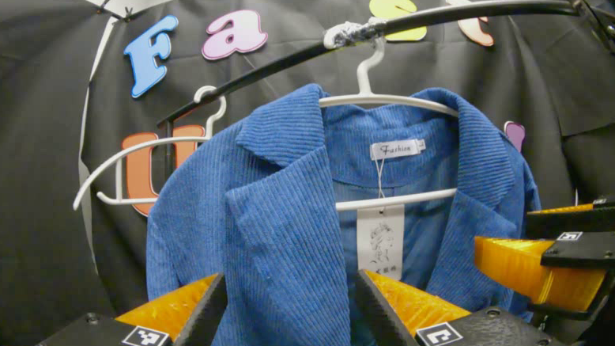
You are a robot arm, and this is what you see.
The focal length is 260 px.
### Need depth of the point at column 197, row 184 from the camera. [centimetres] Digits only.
17.4

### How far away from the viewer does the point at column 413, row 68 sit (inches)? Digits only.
25.0

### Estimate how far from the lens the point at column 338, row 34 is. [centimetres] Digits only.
20.0

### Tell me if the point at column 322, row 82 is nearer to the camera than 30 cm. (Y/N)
N

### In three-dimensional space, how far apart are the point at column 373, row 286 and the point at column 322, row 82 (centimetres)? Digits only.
62.4

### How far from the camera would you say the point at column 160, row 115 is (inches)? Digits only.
25.8

